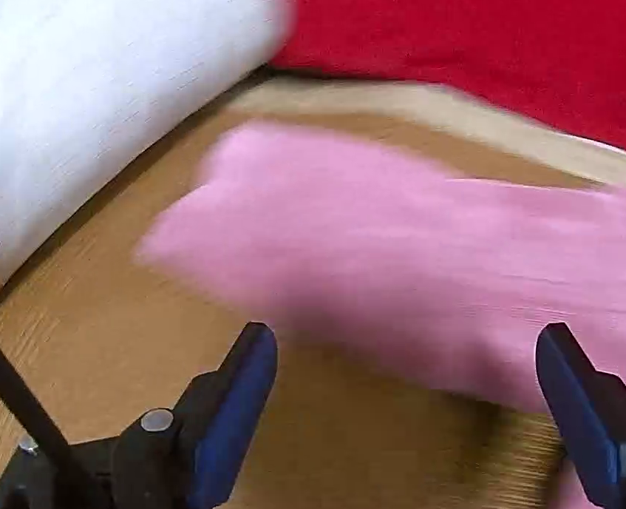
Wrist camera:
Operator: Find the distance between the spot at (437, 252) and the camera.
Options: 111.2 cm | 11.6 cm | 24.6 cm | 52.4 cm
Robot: 24.6 cm
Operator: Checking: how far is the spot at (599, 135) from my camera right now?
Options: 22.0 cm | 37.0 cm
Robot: 37.0 cm
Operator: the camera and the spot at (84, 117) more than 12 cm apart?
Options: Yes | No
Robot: Yes
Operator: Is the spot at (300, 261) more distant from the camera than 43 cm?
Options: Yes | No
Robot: No
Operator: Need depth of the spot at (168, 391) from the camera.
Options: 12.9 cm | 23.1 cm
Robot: 23.1 cm
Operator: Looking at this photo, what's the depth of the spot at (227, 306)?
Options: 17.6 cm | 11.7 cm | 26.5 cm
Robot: 26.5 cm
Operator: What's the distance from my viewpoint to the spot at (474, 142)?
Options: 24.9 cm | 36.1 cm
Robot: 36.1 cm
